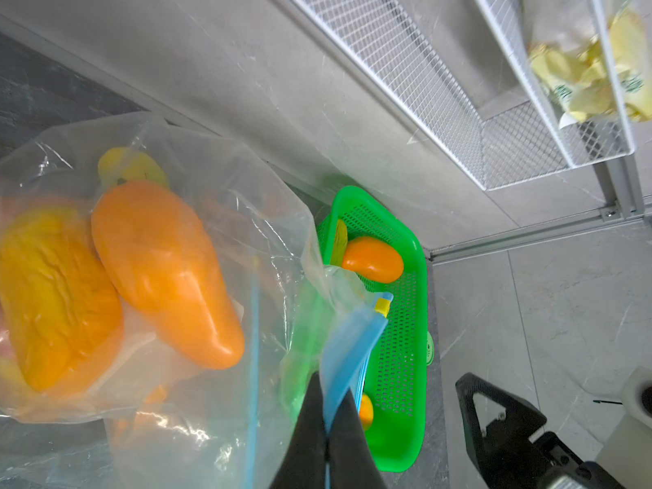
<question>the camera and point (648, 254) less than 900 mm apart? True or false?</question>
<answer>True</answer>
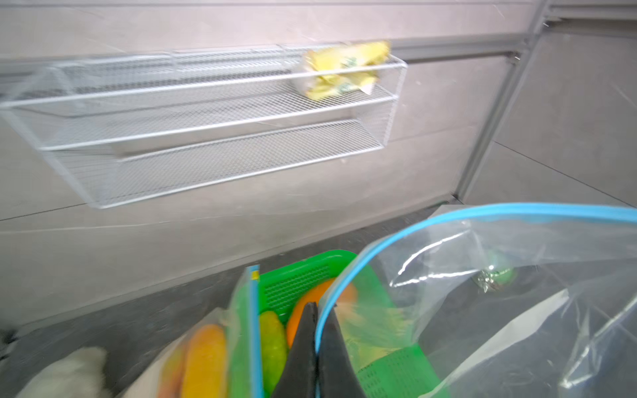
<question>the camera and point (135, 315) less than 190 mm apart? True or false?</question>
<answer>False</answer>
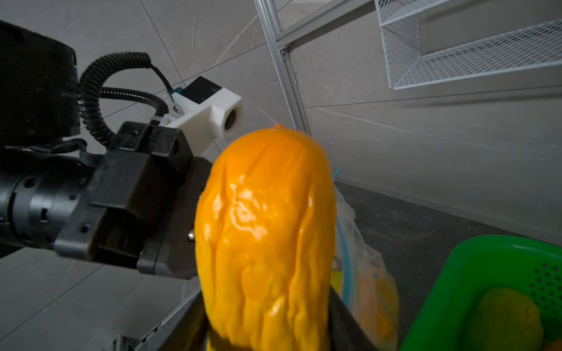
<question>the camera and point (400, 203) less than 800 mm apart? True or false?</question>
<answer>True</answer>
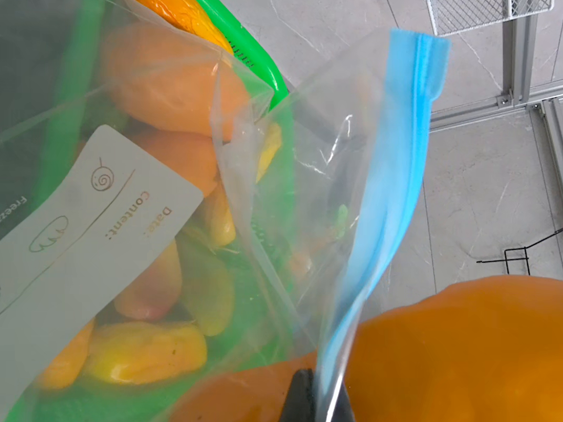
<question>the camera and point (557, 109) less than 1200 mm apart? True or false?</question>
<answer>True</answer>
